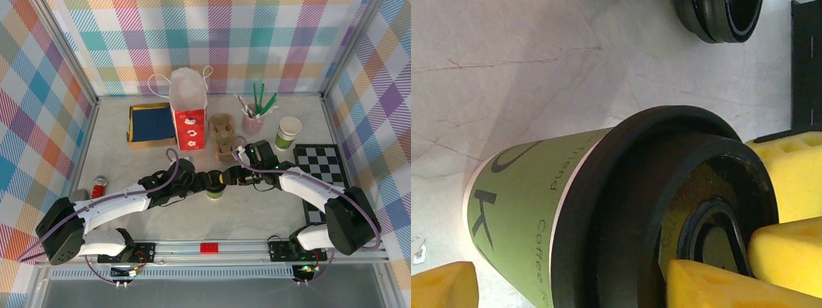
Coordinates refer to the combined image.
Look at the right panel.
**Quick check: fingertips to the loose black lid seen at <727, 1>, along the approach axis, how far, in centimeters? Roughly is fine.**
19cm forward.

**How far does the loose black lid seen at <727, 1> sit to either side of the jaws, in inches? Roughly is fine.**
My estimate is 4in to the right.

